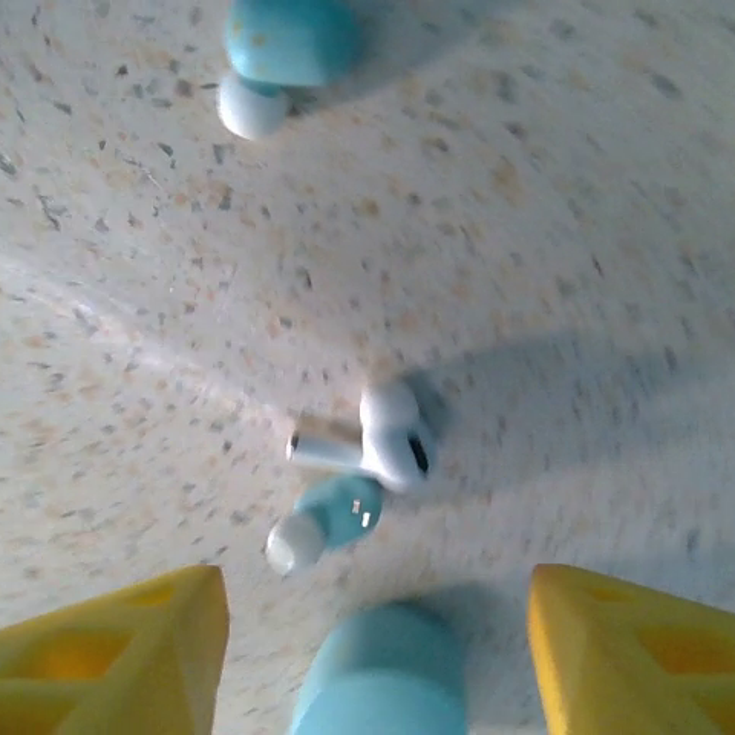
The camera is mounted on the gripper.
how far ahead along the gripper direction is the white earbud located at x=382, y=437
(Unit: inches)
1.5 in ahead.
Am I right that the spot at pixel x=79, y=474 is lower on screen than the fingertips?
No.
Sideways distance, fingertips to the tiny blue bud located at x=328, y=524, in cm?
Just about 1.0 cm left.
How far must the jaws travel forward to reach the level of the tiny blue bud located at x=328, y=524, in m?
Approximately 0.035 m.
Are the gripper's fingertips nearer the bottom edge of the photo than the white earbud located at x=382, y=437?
Yes.
